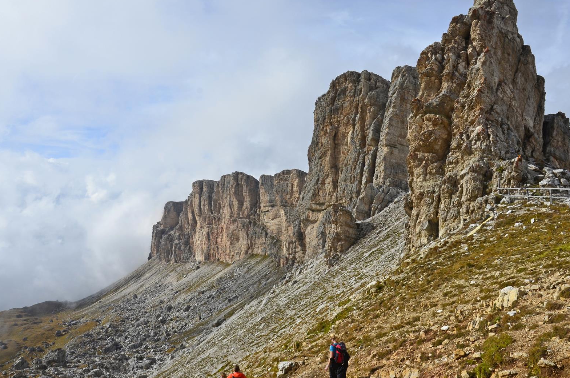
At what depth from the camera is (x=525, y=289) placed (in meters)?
16.0

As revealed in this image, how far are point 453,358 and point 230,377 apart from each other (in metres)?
9.28

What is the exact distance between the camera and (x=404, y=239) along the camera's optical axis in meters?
45.5

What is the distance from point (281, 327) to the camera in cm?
4381

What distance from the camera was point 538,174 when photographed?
111ft

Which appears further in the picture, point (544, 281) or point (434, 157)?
point (434, 157)

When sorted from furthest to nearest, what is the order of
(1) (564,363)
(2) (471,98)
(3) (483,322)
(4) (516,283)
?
1. (2) (471,98)
2. (4) (516,283)
3. (3) (483,322)
4. (1) (564,363)

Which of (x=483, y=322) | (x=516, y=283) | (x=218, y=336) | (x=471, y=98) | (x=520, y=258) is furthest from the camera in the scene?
(x=218, y=336)

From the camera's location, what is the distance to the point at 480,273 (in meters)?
21.3

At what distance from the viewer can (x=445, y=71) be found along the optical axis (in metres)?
44.8

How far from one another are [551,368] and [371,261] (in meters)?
42.1

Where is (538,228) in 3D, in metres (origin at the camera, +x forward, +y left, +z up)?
(24.85, -15.26, -2.41)

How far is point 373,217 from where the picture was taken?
252 feet

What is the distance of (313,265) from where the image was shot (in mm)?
75317

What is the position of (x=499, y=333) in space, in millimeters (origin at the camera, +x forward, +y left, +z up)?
(13435, -7058, -4760)

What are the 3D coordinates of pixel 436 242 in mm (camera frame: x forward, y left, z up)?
(33756, -12435, -4398)

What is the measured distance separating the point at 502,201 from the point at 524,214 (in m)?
3.56

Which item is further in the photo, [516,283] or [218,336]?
[218,336]

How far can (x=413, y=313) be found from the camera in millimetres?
20420

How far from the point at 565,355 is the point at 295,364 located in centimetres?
1340

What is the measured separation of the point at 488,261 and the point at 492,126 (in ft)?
65.7

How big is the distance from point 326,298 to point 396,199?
3808cm

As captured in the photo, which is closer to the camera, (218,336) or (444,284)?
(444,284)
